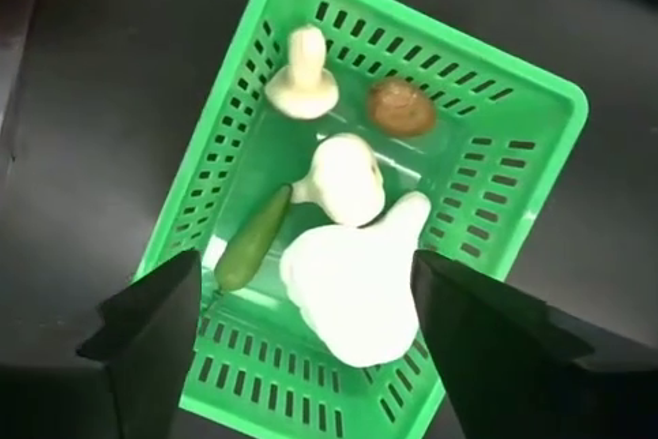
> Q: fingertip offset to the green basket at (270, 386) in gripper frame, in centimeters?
1.3 centimeters to the left, 7.7 centimeters down and 4.6 centimeters forward, relative to the hand.
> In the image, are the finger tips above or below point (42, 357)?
The finger tips appear above point (42, 357) in the image.
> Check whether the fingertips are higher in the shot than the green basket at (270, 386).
Yes.
